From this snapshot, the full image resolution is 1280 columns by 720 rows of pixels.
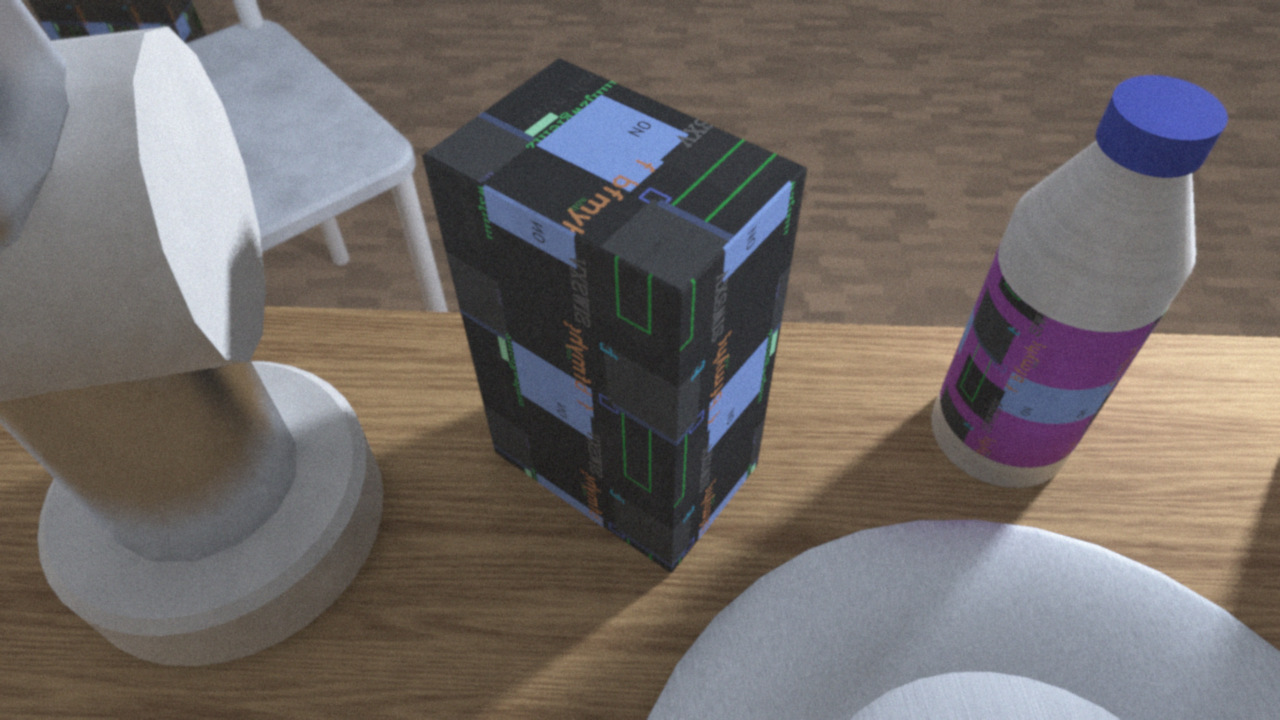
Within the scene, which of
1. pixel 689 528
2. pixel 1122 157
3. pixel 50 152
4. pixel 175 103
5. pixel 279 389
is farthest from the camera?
pixel 279 389

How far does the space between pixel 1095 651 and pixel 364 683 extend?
0.25m

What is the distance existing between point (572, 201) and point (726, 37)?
1.95 m

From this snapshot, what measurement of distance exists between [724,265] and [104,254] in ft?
0.47

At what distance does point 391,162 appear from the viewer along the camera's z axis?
1.07m

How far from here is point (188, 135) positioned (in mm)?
230

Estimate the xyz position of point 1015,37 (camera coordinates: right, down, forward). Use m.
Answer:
(0.844, -0.725, 2.042)

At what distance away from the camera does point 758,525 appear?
1.156 feet

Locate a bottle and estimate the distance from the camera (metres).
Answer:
(1078, 286), 0.278 metres

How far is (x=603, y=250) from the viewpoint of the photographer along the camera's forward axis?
0.23 metres

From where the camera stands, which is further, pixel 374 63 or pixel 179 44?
pixel 374 63

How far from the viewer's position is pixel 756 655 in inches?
12.09

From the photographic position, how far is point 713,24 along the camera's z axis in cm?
208.8

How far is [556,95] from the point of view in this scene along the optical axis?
0.27 m

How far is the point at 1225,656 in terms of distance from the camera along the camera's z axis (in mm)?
304

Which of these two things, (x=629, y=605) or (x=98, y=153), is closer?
(x=98, y=153)

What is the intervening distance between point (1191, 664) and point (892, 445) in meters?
0.13

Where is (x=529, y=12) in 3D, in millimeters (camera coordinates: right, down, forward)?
(-259, -814, 2128)
